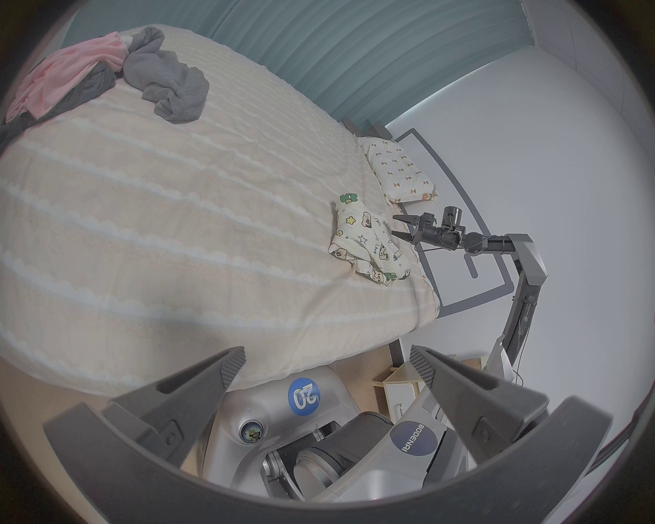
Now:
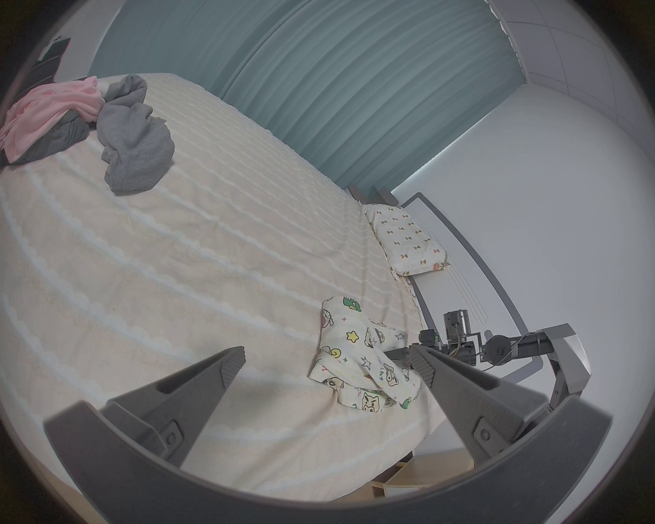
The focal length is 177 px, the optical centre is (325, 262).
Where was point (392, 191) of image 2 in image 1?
[386, 126]
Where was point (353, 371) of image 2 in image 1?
[365, 247]
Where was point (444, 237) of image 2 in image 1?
[434, 171]
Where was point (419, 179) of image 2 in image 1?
[413, 116]
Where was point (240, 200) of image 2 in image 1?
[265, 128]
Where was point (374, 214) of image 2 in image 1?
[369, 146]
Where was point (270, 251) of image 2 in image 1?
[296, 167]
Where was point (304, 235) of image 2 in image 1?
[316, 158]
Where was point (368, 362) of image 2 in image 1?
[375, 242]
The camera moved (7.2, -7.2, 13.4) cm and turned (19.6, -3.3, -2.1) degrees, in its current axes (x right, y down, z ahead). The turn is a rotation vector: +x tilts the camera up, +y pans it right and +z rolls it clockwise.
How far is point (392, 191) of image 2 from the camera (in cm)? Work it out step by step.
Match in image 1: (386, 126)
Lens distortion: too large to triangulate
Depth ≈ 165.9 cm
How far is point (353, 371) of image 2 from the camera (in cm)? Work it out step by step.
Match in image 1: (365, 247)
Lens distortion: too large to triangulate
Depth ≈ 26.3 cm
